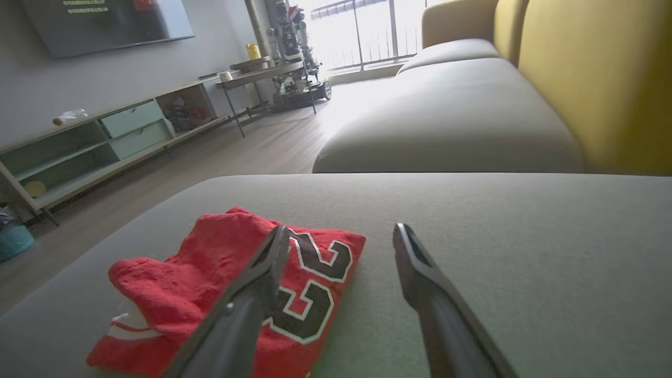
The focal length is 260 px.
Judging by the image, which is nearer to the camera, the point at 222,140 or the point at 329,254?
the point at 329,254

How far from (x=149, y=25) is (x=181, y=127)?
91.6 cm

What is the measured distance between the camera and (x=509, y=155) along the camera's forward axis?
49.6cm

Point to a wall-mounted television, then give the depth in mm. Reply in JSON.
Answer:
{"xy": [107, 23], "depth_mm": 1967}

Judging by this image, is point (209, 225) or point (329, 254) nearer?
point (329, 254)

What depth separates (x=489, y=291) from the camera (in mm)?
199

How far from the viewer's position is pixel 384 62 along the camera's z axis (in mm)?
3591

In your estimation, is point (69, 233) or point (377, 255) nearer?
point (377, 255)

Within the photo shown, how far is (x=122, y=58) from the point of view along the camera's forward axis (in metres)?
2.11

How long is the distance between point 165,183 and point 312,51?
203.7cm

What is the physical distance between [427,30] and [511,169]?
2356 millimetres

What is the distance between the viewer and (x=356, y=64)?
3.75 meters

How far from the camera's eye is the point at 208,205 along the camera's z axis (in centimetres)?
45.1

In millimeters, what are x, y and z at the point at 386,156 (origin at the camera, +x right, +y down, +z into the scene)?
(115, -72, 589)

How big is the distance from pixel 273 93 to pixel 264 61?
0.41 metres

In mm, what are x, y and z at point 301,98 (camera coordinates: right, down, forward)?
(-377, -1014, 2932)

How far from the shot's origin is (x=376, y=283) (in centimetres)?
22.8

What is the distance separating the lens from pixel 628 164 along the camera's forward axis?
394mm
